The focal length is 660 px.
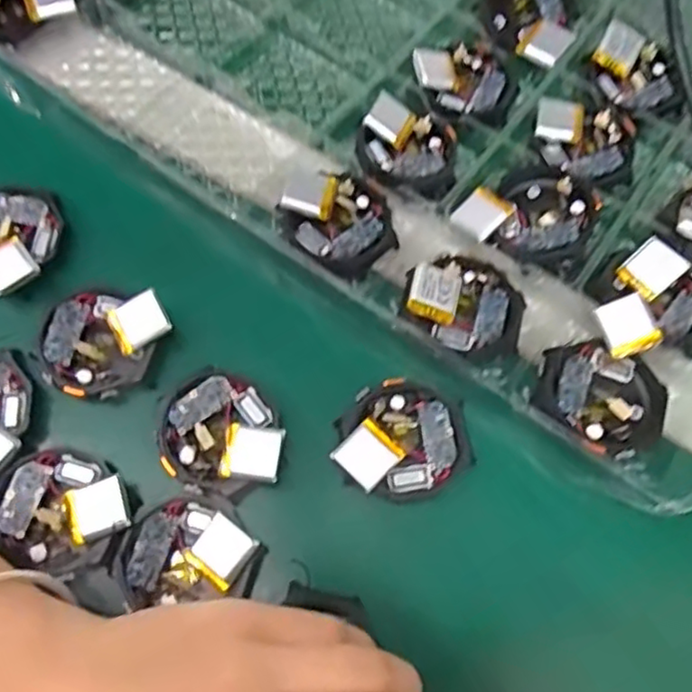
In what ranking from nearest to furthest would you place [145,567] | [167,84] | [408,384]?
[145,567]
[408,384]
[167,84]

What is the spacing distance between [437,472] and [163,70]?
0.247 m

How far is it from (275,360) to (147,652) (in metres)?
0.130

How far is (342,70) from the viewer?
35.3 centimetres

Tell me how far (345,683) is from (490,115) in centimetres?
27.2

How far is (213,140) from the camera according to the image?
32.8cm

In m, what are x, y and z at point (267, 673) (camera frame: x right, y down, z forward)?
(-0.023, 0.098, 0.198)

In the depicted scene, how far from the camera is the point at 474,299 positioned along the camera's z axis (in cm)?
29.7

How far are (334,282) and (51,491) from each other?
145mm

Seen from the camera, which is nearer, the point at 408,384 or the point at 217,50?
the point at 408,384

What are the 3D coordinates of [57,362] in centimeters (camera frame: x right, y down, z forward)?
(-12.2, 0.7, 27.8)

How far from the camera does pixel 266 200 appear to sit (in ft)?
1.025

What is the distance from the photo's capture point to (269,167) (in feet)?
1.053

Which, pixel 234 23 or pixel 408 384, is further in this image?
pixel 234 23

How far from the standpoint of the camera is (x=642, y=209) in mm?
327

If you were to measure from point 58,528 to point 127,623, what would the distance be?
0.060m

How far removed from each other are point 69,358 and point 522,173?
227 mm

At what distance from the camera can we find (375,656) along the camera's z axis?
21.2cm

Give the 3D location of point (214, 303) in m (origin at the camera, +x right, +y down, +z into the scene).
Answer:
(-0.060, -0.020, 0.303)

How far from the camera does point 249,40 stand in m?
0.354

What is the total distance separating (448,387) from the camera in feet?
0.931

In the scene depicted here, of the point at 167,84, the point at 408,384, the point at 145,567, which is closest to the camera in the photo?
the point at 145,567
